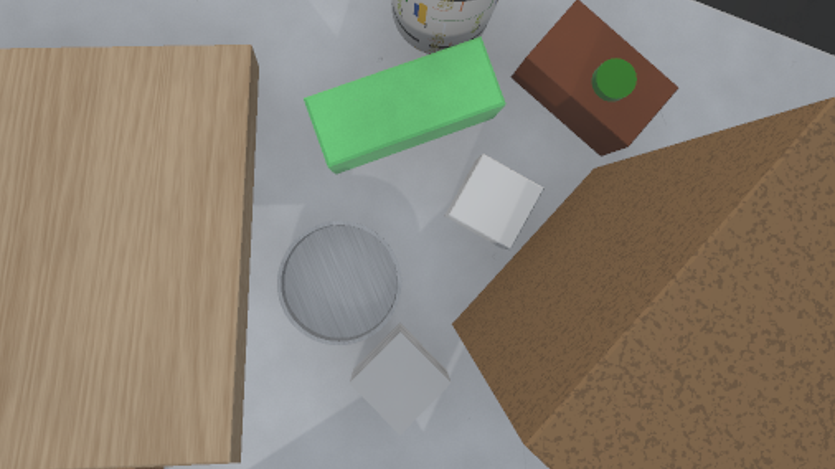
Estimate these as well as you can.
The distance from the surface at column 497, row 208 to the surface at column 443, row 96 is 6 centimetres.
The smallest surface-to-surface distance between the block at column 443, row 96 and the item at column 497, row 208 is 2 centimetres.
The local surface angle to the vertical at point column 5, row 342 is 72°.
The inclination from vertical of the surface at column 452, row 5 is 0°.
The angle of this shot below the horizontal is 88°.
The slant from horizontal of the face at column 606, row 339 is 89°.
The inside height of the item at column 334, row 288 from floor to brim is 1 centimetre.
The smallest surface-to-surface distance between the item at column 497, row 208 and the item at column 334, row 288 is 3 centimetres.
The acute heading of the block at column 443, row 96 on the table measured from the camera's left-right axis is 20°.
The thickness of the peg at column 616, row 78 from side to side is 2 centimetres.
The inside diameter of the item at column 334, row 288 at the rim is 6 centimetres.
